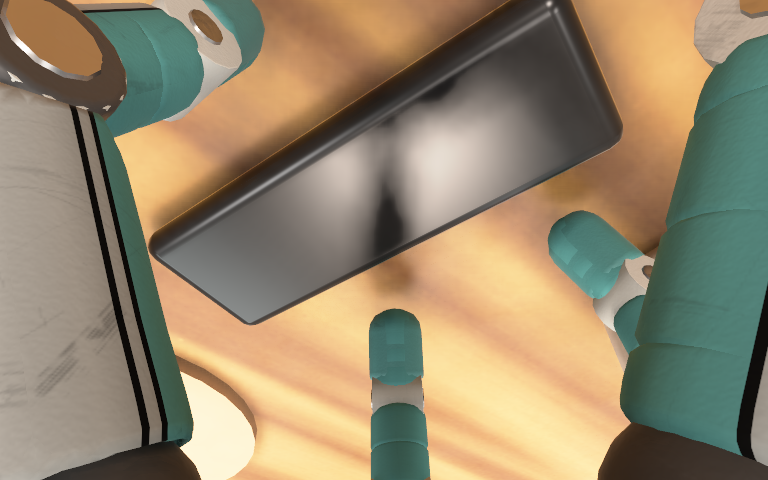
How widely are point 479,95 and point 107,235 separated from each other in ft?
0.322

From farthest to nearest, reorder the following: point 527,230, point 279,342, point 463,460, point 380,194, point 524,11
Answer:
point 463,460, point 279,342, point 527,230, point 380,194, point 524,11

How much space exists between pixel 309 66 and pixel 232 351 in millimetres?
129

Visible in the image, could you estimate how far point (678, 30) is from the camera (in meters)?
0.129

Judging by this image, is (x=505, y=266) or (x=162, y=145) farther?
(x=505, y=266)

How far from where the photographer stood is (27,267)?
4.4 centimetres

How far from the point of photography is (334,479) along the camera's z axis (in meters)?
0.297

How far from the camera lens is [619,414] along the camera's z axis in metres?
0.253

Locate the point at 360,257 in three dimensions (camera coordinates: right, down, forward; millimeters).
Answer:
(-7, 5, 163)

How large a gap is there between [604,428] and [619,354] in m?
0.118

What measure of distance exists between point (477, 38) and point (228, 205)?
0.081 meters

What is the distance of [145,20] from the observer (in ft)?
0.244

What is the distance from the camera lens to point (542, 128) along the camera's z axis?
133 mm

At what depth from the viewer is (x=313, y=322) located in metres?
0.203

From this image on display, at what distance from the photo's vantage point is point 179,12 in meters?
0.084

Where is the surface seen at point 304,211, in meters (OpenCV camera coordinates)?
(-0.023, -0.008, 0.150)

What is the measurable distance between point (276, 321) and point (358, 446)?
106 mm

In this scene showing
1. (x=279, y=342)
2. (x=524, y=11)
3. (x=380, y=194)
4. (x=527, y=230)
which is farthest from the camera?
(x=279, y=342)

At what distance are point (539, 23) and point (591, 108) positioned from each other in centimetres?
2.7

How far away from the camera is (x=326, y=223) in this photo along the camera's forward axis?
154mm

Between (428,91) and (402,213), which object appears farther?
(402,213)

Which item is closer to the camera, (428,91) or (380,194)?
(428,91)

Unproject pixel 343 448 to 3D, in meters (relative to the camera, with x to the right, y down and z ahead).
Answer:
(-0.021, 0.109, 0.272)
